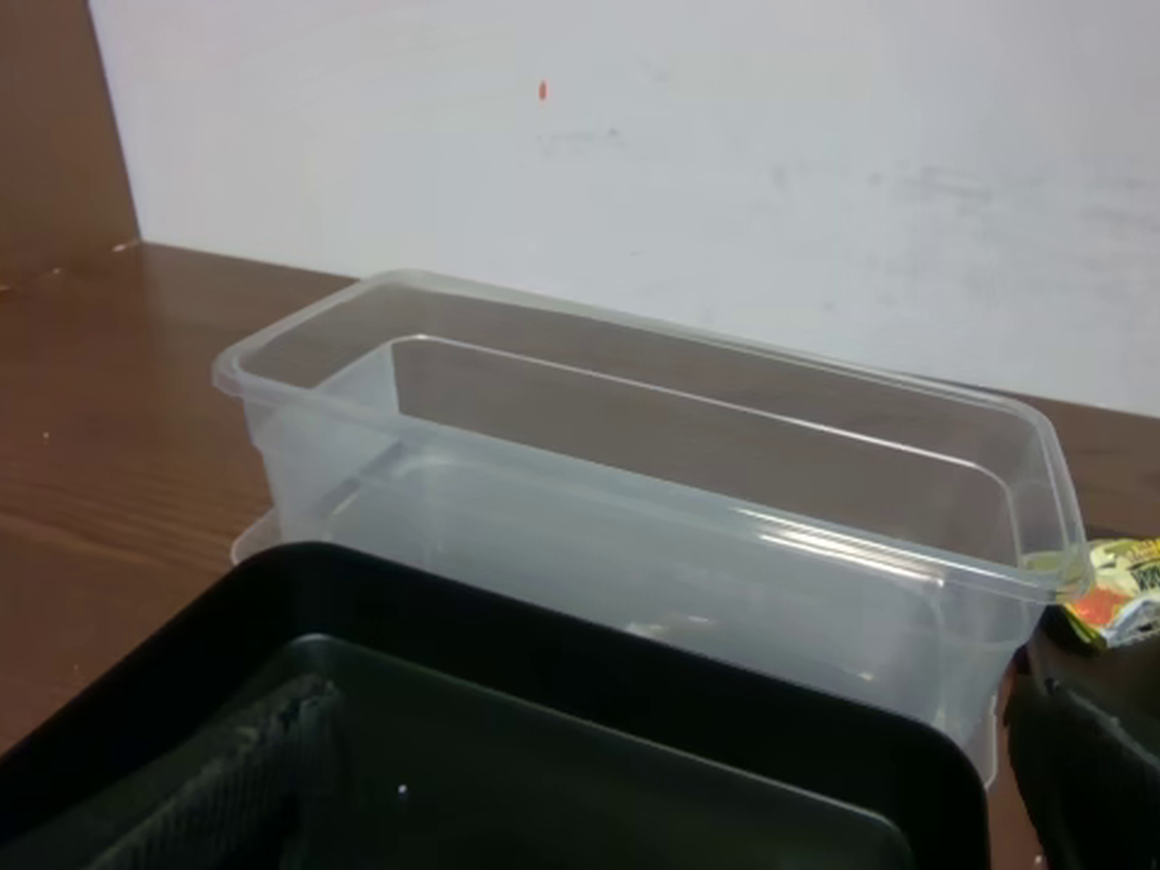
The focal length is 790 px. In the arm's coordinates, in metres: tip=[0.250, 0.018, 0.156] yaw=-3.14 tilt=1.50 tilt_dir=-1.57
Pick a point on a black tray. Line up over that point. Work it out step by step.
Black tray: pixel (549, 745)
Where the gripper would land: below the picture
Gap right in the picture ≈ -0.022 m
Gap up in the picture ≈ 0.124 m
Picture right, in the arm's axes = (cos(yaw), sin(yaw)) = (cos(-3.14), sin(-3.14)) = (-1.000, -0.002)
Picture up, in the arm's axes = (-sin(yaw), cos(yaw)) = (0.002, -1.000)
Move = gap right × picture right + gap up × picture up = -0.022 × (-1.000, -0.002) + 0.124 × (0.002, -1.000) = (0.022, -0.124) m
New position = tip + move = (0.250, 0.018) + (0.022, -0.124) = (0.272, -0.106) m
Distance to move = √(0.022² + (-0.124)²) = 0.126 m
Lined up before the move (within 0.02 m)? 0.126 ≥ 0.02, so no
